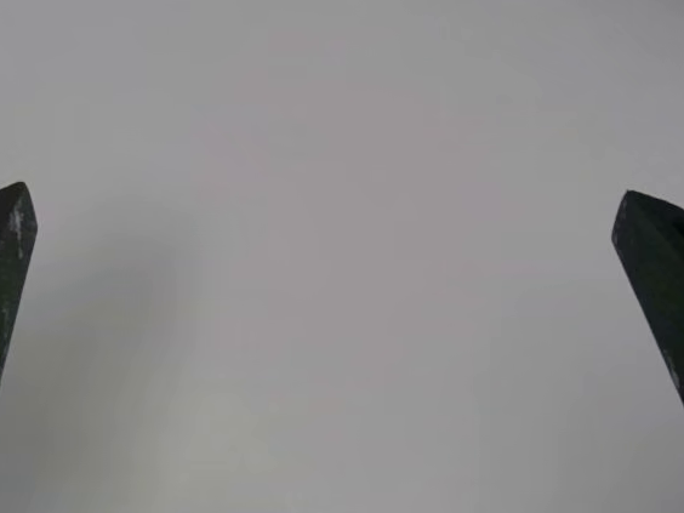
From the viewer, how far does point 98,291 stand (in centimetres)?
25.0

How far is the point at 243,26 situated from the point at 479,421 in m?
0.178

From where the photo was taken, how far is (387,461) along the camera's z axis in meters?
0.257

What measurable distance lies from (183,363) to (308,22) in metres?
0.157

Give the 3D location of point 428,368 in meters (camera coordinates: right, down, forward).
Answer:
(0.029, 0.038, 0.276)

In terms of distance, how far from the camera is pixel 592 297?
0.310 meters

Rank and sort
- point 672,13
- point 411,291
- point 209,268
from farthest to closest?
point 672,13, point 411,291, point 209,268

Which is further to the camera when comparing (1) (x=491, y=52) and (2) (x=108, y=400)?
(1) (x=491, y=52)

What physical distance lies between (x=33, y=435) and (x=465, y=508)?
138 millimetres

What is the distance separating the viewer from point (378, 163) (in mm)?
306

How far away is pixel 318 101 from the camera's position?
0.309 metres

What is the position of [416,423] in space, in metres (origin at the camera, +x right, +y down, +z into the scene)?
(0.024, 0.056, 0.266)

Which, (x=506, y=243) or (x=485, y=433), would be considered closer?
(x=485, y=433)

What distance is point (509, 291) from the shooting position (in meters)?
0.299

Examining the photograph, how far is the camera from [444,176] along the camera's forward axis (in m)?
0.313

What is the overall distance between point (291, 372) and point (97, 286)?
70mm

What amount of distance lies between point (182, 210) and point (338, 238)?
58 millimetres

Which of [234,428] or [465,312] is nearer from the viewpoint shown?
[234,428]

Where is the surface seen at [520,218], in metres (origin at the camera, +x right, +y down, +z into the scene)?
(0.069, -0.015, 0.315)

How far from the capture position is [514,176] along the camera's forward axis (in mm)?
324

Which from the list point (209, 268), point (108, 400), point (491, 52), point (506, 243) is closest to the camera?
point (108, 400)

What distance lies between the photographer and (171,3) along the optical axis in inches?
12.14

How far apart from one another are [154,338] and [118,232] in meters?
0.040
